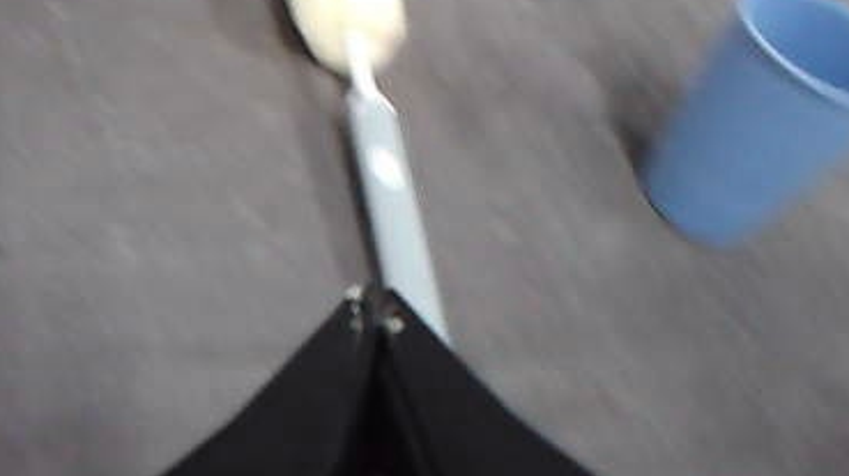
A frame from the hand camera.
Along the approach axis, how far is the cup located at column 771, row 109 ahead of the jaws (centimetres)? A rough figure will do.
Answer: 29 cm
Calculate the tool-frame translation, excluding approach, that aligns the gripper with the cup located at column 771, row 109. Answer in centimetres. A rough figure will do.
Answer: Right by 16 cm, down by 8 cm
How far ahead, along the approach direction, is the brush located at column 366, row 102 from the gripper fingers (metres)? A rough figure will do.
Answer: 0.31 m
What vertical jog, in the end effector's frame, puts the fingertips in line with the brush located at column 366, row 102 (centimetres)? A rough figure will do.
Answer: Down by 8 cm
